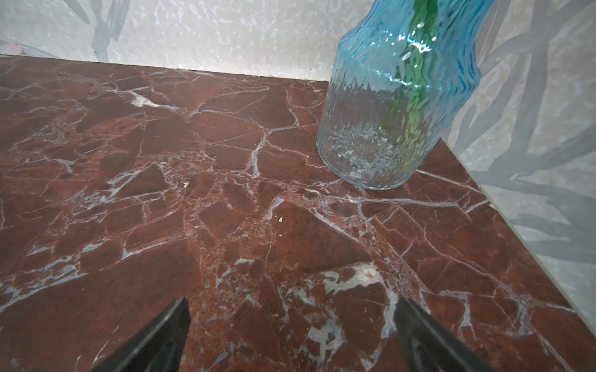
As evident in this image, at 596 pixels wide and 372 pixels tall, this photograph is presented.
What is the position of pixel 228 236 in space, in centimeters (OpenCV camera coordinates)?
(-5.6, 4.1, 18.5)

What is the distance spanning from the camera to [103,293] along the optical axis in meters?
0.148

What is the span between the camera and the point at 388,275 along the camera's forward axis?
17.8 cm

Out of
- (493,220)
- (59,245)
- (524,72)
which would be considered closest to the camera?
(59,245)

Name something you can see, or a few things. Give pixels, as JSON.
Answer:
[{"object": "glass vase", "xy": [387, 112]}]

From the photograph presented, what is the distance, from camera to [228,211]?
0.653 ft

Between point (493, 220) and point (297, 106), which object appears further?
point (297, 106)

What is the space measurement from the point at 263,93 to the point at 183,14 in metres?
0.174

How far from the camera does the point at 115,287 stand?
0.496 feet

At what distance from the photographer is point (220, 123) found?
0.914ft

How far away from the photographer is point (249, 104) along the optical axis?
313 mm

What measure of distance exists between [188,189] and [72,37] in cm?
36.8

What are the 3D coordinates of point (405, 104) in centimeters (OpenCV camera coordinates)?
(9.3, -6.3, 17.2)

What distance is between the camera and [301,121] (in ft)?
0.981

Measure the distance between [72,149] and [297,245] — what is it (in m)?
0.260

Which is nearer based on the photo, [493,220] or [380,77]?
[380,77]

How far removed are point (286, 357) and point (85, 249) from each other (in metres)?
0.172

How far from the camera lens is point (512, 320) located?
6.53 inches
